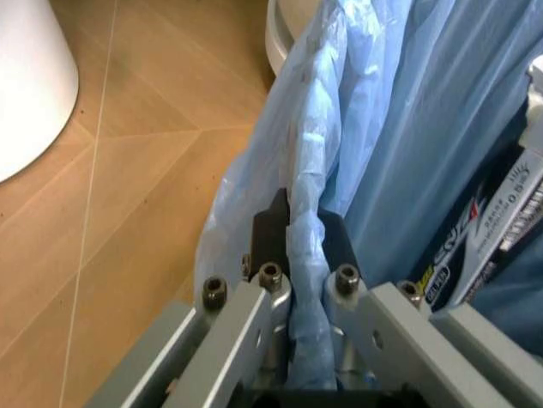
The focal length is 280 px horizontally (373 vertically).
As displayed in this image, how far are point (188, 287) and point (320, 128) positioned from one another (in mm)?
380

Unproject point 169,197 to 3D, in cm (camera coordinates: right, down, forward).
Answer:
(-17.9, -0.8, 48.2)

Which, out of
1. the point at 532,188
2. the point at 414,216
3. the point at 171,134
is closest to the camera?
the point at 532,188

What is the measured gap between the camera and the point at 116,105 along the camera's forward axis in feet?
1.80

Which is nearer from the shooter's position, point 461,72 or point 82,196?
point 461,72

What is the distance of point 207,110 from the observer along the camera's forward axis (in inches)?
22.51

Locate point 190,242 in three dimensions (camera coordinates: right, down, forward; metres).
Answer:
(-0.134, 0.047, 0.455)

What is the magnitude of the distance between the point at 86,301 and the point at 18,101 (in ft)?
0.83

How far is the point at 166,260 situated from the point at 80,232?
14.6cm

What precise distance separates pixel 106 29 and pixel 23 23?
257mm

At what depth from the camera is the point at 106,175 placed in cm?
48.6

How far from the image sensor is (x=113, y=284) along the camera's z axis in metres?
0.42

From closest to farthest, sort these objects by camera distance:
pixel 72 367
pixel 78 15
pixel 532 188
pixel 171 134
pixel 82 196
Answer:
pixel 532 188 < pixel 72 367 < pixel 82 196 < pixel 171 134 < pixel 78 15

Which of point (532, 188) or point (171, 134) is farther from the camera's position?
point (171, 134)

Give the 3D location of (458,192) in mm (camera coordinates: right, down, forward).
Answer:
(119, -5, 176)

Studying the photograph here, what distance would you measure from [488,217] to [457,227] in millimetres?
17

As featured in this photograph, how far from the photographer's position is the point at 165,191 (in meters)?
0.49

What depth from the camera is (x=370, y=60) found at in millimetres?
127

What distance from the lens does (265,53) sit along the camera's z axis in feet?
2.18

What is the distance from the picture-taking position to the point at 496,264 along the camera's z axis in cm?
16.3

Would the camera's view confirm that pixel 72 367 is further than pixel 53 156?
No

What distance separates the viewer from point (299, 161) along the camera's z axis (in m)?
0.09

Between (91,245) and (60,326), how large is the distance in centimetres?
9.6
